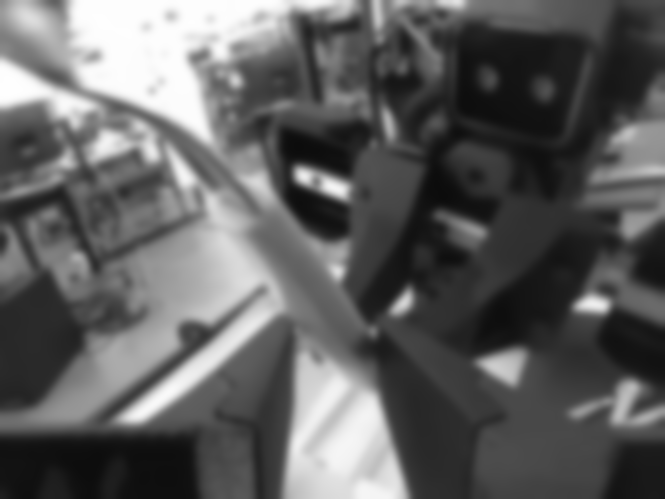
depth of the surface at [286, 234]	0.1 m
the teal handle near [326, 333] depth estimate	0.1 m
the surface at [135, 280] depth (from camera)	3.8 m
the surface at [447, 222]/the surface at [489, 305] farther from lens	the surface at [447, 222]
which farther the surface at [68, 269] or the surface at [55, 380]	the surface at [68, 269]
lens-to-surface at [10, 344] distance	2.2 m
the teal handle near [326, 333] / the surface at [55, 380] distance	3.1 m
